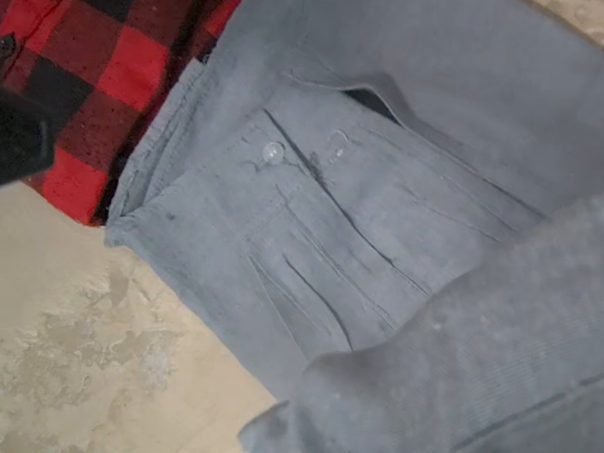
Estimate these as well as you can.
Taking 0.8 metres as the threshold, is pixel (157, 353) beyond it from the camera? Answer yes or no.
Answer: No.
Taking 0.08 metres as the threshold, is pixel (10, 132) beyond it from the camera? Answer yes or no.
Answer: Yes.
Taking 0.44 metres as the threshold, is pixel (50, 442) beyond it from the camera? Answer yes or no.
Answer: No.
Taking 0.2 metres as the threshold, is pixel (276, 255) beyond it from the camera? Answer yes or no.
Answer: Yes.
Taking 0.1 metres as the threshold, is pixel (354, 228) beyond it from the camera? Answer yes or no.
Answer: Yes.
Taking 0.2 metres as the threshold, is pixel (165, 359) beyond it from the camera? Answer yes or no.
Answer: Yes.
